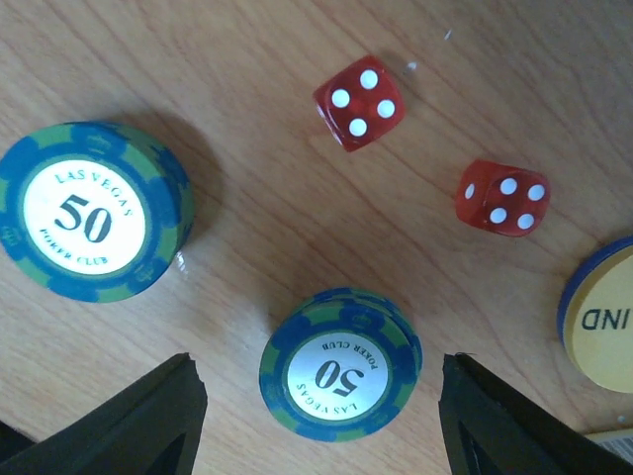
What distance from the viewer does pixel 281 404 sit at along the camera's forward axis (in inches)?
3.91

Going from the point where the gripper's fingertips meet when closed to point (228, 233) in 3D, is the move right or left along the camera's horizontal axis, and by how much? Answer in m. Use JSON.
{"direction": "left", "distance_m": 0.025}

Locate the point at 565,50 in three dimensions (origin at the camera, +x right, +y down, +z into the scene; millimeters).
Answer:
(61, -46, 94)

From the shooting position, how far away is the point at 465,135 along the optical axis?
0.324ft

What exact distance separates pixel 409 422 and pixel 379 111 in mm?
97

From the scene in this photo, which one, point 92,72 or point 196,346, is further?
point 196,346

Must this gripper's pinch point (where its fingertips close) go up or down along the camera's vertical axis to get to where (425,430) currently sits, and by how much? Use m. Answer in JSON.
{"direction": "down", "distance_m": 0.029}

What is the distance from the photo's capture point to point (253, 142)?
0.10 meters

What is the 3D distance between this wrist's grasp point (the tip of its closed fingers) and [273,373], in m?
0.01

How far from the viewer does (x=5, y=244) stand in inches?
3.33

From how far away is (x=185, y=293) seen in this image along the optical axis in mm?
108

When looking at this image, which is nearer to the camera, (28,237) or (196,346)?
(28,237)

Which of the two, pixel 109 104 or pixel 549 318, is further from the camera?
pixel 549 318

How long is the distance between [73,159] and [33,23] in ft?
0.12

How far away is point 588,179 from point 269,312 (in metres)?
0.10

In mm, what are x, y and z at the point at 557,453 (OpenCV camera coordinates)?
(33, 29, 52)

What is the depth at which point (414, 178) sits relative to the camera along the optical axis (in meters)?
0.10

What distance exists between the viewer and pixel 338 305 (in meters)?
0.09

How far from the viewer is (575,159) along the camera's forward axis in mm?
102

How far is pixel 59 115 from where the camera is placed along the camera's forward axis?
9.3 centimetres

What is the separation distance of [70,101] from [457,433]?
0.386 feet

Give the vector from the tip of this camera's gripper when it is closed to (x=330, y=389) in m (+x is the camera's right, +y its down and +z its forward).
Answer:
(0.002, 0.005, 0.004)

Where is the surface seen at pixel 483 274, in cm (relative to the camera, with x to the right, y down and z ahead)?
(4.7, 1.1, 11.0)

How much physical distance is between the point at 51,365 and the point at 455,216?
12.3cm

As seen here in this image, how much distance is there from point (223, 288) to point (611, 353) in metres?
0.11
